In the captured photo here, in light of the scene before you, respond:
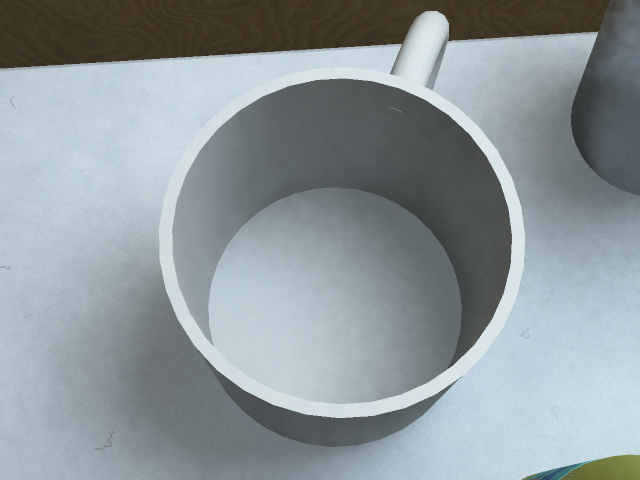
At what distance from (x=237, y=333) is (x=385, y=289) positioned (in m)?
0.048

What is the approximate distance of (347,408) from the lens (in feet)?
0.674

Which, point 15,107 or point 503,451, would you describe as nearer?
point 503,451

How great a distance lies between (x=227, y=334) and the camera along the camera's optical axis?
28.8cm

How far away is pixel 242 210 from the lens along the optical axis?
28.6 centimetres

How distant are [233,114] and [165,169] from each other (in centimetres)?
8.8

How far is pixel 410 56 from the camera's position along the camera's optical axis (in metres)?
0.240

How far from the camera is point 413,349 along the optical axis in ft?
0.943

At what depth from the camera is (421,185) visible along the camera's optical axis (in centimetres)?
27.4

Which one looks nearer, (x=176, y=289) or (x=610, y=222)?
(x=176, y=289)

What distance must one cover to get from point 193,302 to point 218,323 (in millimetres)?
44

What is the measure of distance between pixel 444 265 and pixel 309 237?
43 millimetres

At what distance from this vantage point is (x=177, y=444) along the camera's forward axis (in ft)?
0.928

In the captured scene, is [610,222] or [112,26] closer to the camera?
[610,222]

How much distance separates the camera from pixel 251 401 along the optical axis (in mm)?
224

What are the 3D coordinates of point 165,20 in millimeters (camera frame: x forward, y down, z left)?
(570, -132, 93)

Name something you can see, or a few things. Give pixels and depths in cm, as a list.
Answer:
- mug [343,246]: 29.7 cm

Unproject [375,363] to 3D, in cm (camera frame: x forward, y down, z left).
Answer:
(28.6, 3.7, -1.7)
